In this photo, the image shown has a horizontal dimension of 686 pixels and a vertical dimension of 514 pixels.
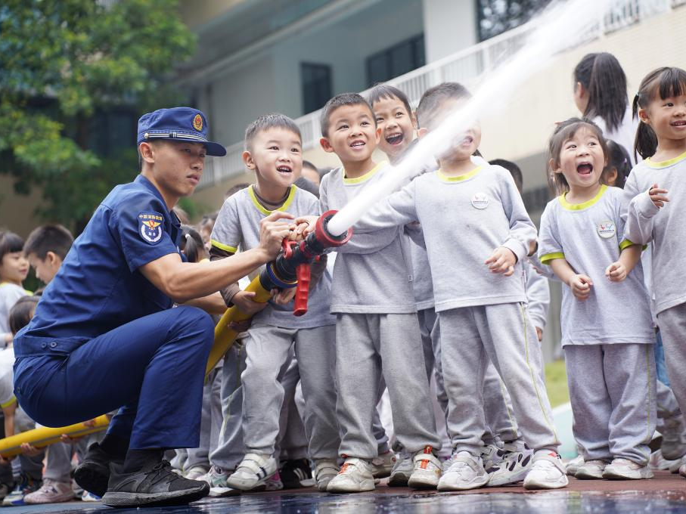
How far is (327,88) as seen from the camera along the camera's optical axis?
18.3m

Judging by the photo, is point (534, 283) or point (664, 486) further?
point (534, 283)

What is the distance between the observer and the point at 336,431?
446 cm

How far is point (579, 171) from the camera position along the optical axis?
4328 millimetres

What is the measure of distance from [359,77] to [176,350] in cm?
1497

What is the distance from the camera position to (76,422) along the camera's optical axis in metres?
3.97

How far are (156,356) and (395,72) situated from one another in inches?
536

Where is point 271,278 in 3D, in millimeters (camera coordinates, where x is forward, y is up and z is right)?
(4081, -95, -316)

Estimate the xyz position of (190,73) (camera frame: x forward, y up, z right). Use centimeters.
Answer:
(1928, 380, -317)

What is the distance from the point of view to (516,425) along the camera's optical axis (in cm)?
414

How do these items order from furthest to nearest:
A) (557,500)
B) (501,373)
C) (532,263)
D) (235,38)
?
(235,38), (532,263), (501,373), (557,500)

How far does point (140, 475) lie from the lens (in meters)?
3.64

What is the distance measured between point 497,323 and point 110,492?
1.71 m

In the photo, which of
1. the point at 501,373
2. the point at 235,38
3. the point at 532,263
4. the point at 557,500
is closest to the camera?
the point at 557,500

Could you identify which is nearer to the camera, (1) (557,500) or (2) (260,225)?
(1) (557,500)

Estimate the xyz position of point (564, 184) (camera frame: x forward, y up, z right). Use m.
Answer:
(4.68, 0.37, 1.12)

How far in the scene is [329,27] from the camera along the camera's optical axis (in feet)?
58.6

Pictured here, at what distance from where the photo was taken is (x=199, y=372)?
3.76m

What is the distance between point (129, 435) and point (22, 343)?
61 cm

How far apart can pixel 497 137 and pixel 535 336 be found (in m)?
8.09

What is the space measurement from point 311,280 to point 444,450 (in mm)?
1225

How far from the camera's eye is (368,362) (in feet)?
13.9
